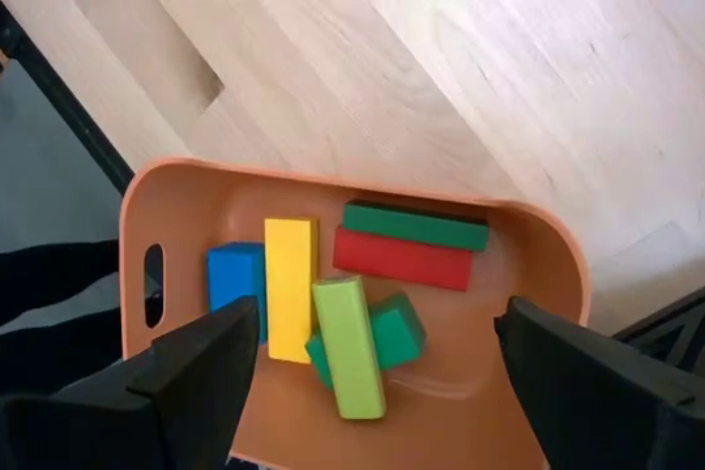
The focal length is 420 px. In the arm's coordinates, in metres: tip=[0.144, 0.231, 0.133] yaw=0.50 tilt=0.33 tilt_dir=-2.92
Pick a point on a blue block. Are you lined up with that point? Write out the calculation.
Blue block: at (234, 259)
Where the gripper would land: (435, 217)
Offset right in the picture ≈ -0.112 m
Offset up in the picture ≈ -0.030 m
Picture right, in the arm's axes = (cos(yaw), sin(yaw)) = (cos(0.50), sin(0.50)) = (0.878, 0.479)
Picture up, in the arm's axes = (-sin(yaw), cos(yaw)) = (-0.479, 0.878)
Move = offset right × picture right + offset up × picture up = -0.112 × (0.878, 0.479) + (-0.030) × (-0.479, 0.878) = (-0.084, -0.080) m
New position = tip + move = (0.144, 0.231) + (-0.084, -0.080) = (0.060, 0.151) m
Distance to move = √((-0.084)² + (-0.080)²) = 0.116 m
Lined up (within 0.02 m)? 0.116 ≥ 0.02, so no
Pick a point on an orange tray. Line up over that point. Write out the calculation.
Orange tray: at (197, 204)
Where the gripper would land: (435, 217)
Offset right in the picture ≈ -0.132 m
Offset up in the picture ≈ 0.001 m
Picture right, in the arm's axes = (cos(yaw), sin(yaw)) = (cos(0.50), sin(0.50)) = (0.878, 0.479)
Picture up, in the arm's axes = (-sin(yaw), cos(yaw)) = (-0.479, 0.878)
Move = offset right × picture right + offset up × picture up = -0.132 × (0.878, 0.479) + 0.001 × (-0.479, 0.878) = (-0.116, -0.062) m
New position = tip + move = (0.144, 0.231) + (-0.116, -0.062) = (0.028, 0.169) m
Distance to move = √((-0.116)² + (-0.062)²) = 0.132 m
Lined up to begin with (within 0.02 m)? 0.132 ≥ 0.02, so no
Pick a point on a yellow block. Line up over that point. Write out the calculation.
Yellow block: at (290, 233)
Where the gripper would land: (435, 217)
Offset right in the picture ≈ -0.082 m
Offset up in the picture ≈ -0.015 m
Picture right, in the arm's axes = (cos(yaw), sin(yaw)) = (cos(0.50), sin(0.50)) = (0.878, 0.479)
Picture up, in the arm's axes = (-sin(yaw), cos(yaw)) = (-0.479, 0.878)
Move = offset right × picture right + offset up × picture up = -0.082 × (0.878, 0.479) + (-0.015) × (-0.479, 0.878) = (-0.065, -0.052) m
New position = tip + move = (0.144, 0.231) + (-0.065, -0.052) = (0.079, 0.179) m
Distance to move = √((-0.065)² + (-0.052)²) = 0.083 m
Lined up to begin with (within 0.02 m)? 0.083 ≥ 0.02, so no
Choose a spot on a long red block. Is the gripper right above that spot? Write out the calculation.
Long red block: at (374, 255)
Where the gripper would land: (435, 217)
Offset right in the picture ≈ -0.033 m
Offset up in the picture ≈ -0.024 m
Picture right, in the arm's axes = (cos(yaw), sin(yaw)) = (cos(0.50), sin(0.50)) = (0.878, 0.479)
Picture up, in the arm's axes = (-sin(yaw), cos(yaw)) = (-0.479, 0.878)
Move = offset right × picture right + offset up × picture up = -0.033 × (0.878, 0.479) + (-0.024) × (-0.479, 0.878) = (-0.017, -0.037) m
New position = tip + move = (0.144, 0.231) + (-0.017, -0.037) = (0.127, 0.194) m
Distance to move = √((-0.017)² + (-0.037)²) = 0.041 m
Lined up (within 0.02 m)? 0.041 ≥ 0.02, so no
